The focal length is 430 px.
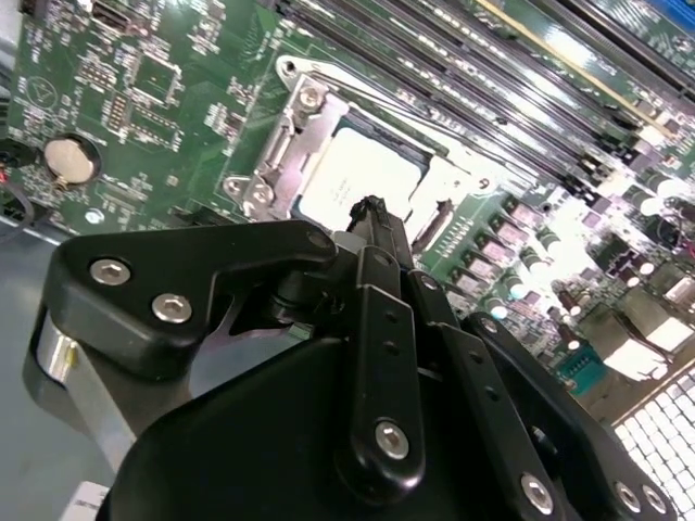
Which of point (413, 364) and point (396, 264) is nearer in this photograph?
point (413, 364)

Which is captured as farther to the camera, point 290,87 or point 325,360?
point 290,87

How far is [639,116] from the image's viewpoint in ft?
0.487

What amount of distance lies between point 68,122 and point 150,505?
0.605 feet

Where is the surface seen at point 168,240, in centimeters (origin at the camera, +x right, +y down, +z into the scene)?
(-3.6, -0.3, 8.8)

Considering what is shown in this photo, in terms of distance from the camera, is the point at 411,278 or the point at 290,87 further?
the point at 290,87

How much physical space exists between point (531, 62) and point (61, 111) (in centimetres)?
19.2

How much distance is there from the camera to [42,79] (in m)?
0.174

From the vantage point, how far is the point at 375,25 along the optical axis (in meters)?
0.157

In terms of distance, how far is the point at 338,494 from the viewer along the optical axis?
61mm

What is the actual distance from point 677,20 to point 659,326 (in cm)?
12.4

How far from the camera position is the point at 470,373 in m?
0.089

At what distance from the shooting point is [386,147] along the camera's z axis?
0.580ft

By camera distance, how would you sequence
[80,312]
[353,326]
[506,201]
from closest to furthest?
[80,312], [353,326], [506,201]

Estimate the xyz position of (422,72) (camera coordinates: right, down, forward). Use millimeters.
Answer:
(30, -71, 165)

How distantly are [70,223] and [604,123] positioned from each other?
243 mm

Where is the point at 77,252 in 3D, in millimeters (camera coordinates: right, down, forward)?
(-46, -1, 74)

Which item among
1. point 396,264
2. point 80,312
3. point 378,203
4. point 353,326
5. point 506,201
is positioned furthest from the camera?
point 506,201

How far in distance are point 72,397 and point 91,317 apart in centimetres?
1.9

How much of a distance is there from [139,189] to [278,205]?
0.066 metres

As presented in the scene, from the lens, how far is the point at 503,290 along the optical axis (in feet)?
0.709

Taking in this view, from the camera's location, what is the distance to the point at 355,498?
6.2 centimetres

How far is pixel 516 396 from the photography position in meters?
0.107
